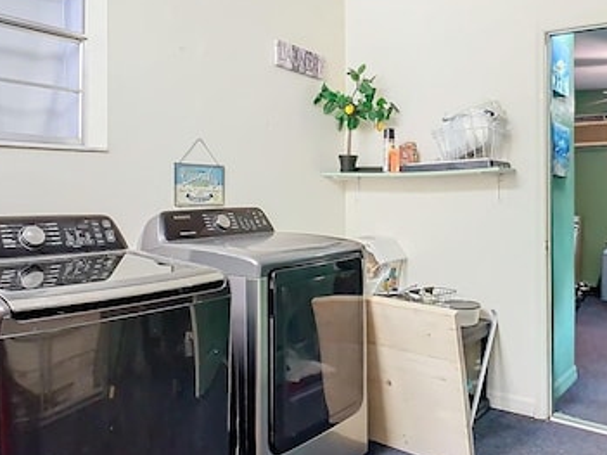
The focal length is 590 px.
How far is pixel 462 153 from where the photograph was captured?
3.10 meters

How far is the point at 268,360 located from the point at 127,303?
68cm

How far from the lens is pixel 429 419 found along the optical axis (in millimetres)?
2654

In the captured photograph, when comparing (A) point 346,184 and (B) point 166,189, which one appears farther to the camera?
(A) point 346,184

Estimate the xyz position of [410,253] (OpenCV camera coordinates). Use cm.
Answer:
(65, 15, 348)

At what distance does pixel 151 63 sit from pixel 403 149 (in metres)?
1.52

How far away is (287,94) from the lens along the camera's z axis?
3.20 m

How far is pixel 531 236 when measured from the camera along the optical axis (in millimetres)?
3040

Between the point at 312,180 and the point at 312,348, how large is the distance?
1.30m

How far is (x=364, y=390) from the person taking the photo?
2.63m

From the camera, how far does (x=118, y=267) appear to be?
187 centimetres

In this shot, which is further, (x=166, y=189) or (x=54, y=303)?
(x=166, y=189)

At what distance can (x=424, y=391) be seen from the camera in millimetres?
2658

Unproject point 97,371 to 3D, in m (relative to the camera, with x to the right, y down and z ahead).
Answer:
(-0.51, 0.36, 1.57)

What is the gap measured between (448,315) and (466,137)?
104cm

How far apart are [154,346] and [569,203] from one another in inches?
113

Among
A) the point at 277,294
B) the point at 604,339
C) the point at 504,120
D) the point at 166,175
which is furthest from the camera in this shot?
the point at 604,339

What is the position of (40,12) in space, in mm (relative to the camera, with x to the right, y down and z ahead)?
(-996, -823, 2324)

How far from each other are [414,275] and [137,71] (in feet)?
6.31

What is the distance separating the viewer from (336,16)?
139 inches

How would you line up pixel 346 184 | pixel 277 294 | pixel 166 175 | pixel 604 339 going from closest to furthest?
pixel 277 294
pixel 166 175
pixel 346 184
pixel 604 339

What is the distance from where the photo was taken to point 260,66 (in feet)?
9.92

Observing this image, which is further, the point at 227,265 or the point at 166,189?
the point at 166,189
